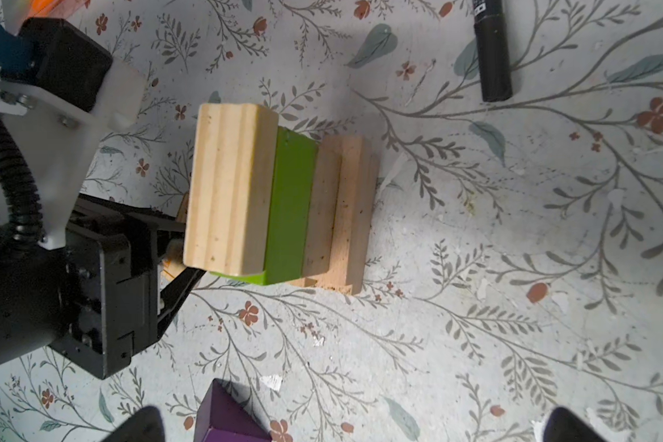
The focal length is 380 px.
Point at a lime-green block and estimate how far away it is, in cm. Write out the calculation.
Location: (296, 151)
Endpoints: (263, 284), (309, 139)
Size in pixels = sqrt((309 - 263)^2 + (284 - 139)^2) = 152 px
Physical size ≈ 6.1 cm
Distance = focal length * physical size / size in pixels = 380 * 6.1 / 152 = 15.2 cm
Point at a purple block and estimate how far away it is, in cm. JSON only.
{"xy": [232, 441], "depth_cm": 23.5}
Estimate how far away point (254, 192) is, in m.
0.14
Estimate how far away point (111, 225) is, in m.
0.19
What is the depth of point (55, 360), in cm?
33.6
